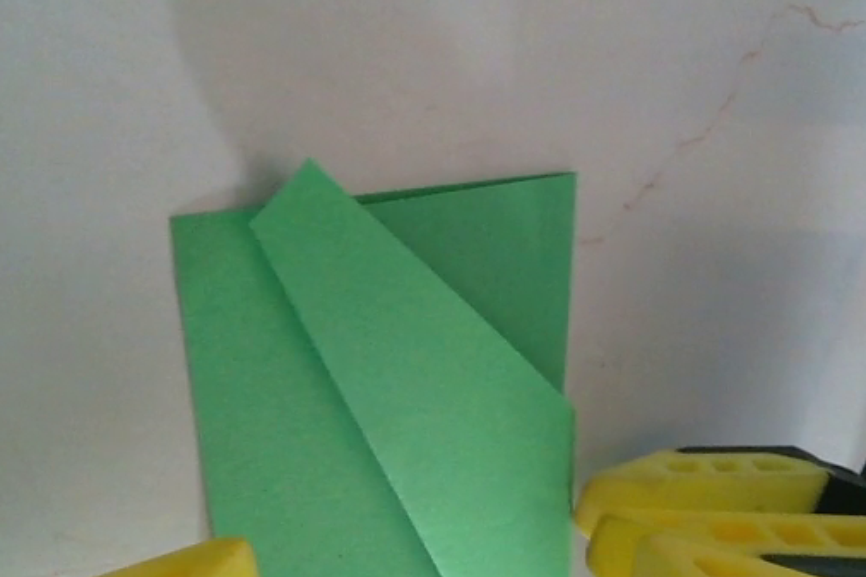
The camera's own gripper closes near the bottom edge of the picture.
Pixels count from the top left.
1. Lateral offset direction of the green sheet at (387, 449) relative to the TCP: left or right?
Left.
